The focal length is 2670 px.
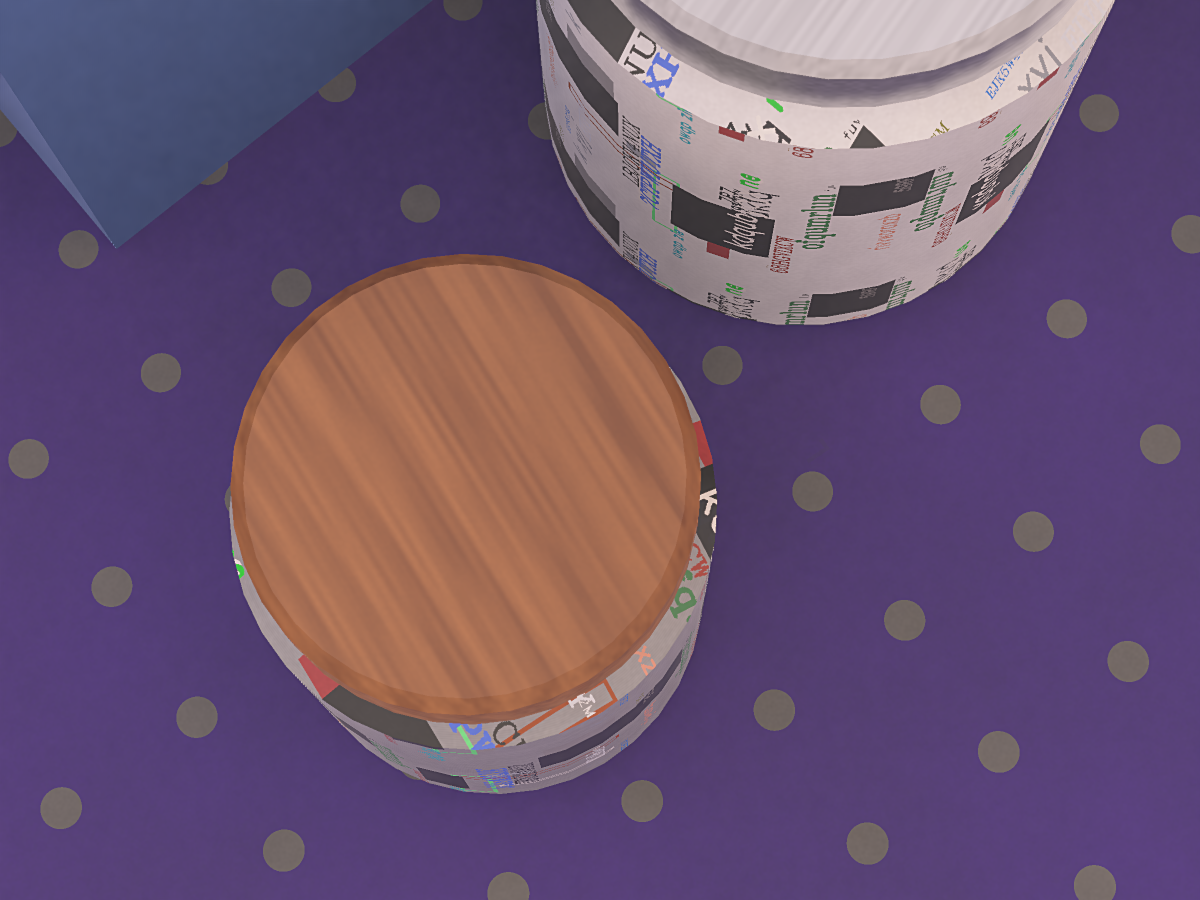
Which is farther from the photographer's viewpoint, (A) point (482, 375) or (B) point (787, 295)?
(B) point (787, 295)

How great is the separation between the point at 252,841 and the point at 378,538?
108 millimetres

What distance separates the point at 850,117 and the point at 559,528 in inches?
2.71

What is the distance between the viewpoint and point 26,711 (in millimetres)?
453

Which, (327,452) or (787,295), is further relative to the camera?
(787,295)

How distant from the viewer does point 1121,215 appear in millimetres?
469

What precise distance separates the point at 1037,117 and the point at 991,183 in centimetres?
2.1

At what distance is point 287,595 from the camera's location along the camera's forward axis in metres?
0.36

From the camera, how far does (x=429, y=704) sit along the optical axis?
35.5cm

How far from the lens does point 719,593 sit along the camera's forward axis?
0.46 meters

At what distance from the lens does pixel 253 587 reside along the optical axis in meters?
0.38

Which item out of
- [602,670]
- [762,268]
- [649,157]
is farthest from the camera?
[762,268]

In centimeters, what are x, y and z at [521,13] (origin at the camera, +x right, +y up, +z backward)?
(-1.4, 7.8, -47.8)

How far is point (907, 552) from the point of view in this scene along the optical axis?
0.46 metres

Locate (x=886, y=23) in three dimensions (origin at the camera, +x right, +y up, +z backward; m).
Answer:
(0.037, 0.056, -0.350)

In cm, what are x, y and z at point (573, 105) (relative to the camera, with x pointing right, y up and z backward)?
(-0.4, 5.3, -41.5)

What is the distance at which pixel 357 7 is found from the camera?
1.499 feet

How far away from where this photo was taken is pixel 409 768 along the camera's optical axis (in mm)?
427

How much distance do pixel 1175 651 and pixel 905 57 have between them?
0.480 ft

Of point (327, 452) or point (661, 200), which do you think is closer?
point (327, 452)

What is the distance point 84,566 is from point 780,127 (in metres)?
0.16

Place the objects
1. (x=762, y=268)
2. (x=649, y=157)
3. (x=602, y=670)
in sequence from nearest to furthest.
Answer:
(x=602, y=670) < (x=649, y=157) < (x=762, y=268)

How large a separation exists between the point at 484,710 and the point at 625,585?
0.03 m
